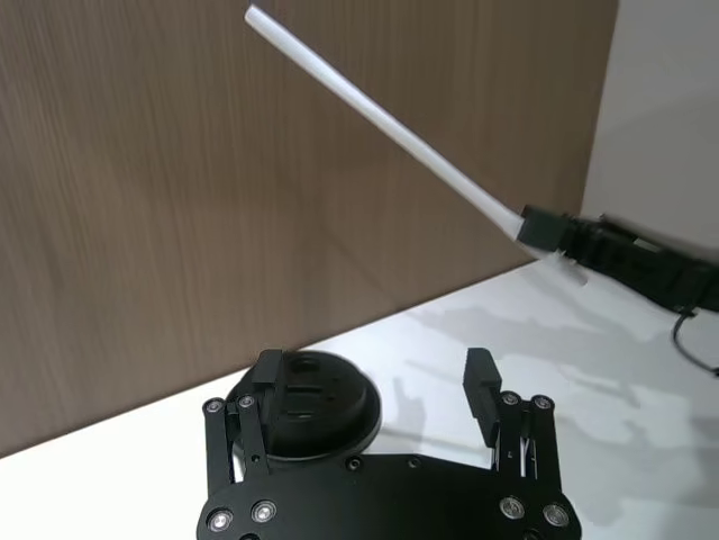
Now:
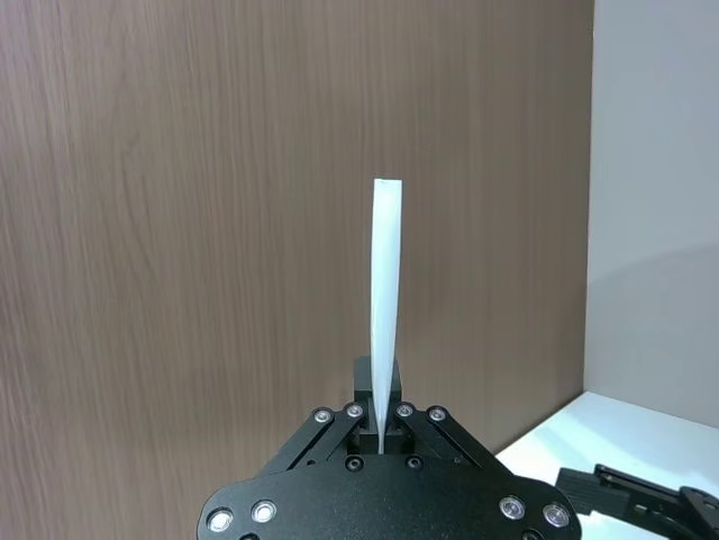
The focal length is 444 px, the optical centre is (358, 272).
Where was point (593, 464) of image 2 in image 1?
[568, 294]
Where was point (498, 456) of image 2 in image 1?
[482, 283]
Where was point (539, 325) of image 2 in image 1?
[538, 168]
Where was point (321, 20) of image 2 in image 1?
out of view
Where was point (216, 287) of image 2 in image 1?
[223, 59]
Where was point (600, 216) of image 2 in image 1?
[619, 61]
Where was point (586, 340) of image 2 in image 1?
[586, 194]
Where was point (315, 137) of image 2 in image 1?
out of view
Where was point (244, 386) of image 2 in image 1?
[249, 161]
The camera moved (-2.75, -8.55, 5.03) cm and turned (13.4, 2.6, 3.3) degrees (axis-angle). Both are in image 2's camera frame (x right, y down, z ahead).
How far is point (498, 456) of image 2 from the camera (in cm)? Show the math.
In image 1: (482, 283)
Lens distortion: small
Without the rotation = (482, 283) rotated by (-13.4, -2.6, -3.3) degrees = (468, 382)
Parallax in y = 382 - 456 = -74 px
Pixels from centre = 382 - 272 = 110 px
Depth = (focal length * move down - pixels from centre * move ahead) / parallax = (444 * (-8.55) - 110 * 5.03) / (-74) = (-3796.2 - 553.3) / (-74) = -4349.5 / (-74) = 58.8 cm
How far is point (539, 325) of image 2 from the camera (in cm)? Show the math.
In image 1: (538, 168)
Lens distortion: small
Without the rotation = (538, 168) rotated by (-13.4, -2.6, -3.3) degrees = (507, 265)
Parallax in y = 265 - 325 = -60 px
Pixels from centre = 265 - 272 = -7 px
Depth = (focal length * move down - pixels from centre * move ahead) / parallax = (444 * (-8.55) - (-7) * 5.03) / (-60) = (-3796.2 - (-35.21)) / (-60) = -3760.99 / (-60) = 62.7 cm
